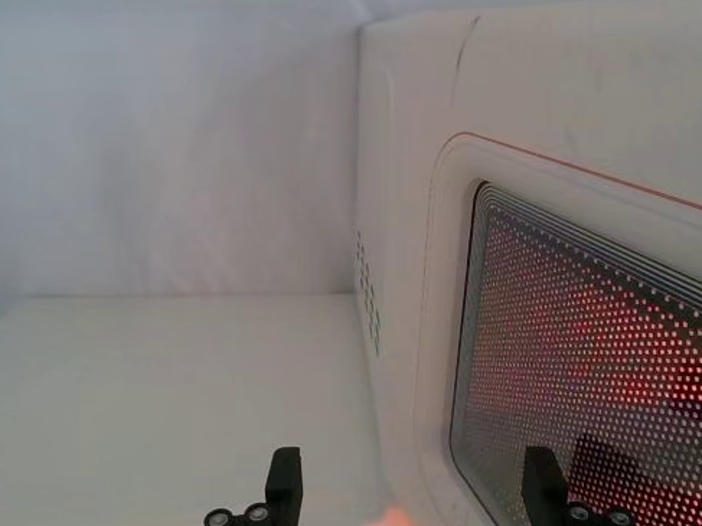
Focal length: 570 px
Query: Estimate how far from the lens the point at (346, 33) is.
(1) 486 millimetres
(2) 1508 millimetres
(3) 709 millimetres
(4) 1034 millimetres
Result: 1
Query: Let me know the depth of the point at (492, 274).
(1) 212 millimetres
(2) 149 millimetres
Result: 1
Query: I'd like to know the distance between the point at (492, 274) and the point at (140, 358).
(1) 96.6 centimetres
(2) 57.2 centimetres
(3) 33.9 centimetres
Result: 3
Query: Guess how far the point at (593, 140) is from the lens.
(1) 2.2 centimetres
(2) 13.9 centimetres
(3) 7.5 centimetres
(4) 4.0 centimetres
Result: 2
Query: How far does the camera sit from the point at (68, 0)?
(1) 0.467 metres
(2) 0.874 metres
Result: 1
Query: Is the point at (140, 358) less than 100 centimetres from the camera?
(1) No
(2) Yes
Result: 2
